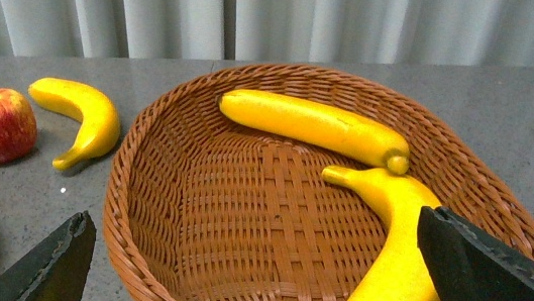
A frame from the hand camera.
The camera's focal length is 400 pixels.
line length the wicker basket at (241, 253) to the larger banana at (333, 128) (millimetres) ... 147
the larger banana at (333, 128) end-to-end length (millimetres) ... 175
breadth of the larger banana at (333, 128) (millimetres) ... 38
range to the larger banana at (333, 128) (millimetres) ... 361
depth to the wicker basket at (241, 253) (millimetres) ... 282
